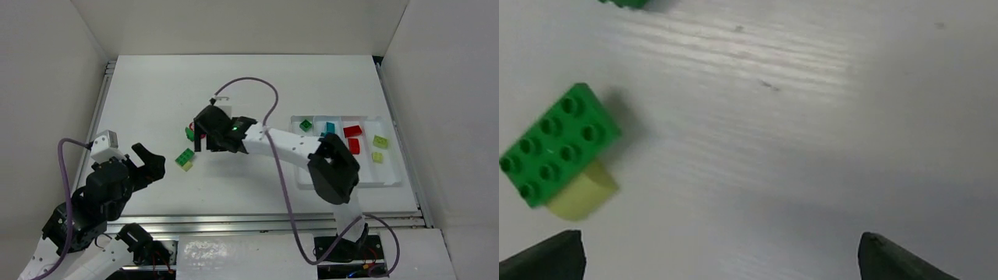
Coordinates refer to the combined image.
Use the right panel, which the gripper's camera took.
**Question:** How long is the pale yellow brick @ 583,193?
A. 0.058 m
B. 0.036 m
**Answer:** B

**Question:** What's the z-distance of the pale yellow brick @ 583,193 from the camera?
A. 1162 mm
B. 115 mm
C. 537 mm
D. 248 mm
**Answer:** D

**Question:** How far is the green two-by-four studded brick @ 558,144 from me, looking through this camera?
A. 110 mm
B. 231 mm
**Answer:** B

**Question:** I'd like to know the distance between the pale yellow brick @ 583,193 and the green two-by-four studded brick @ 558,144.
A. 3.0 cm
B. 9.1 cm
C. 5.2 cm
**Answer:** A

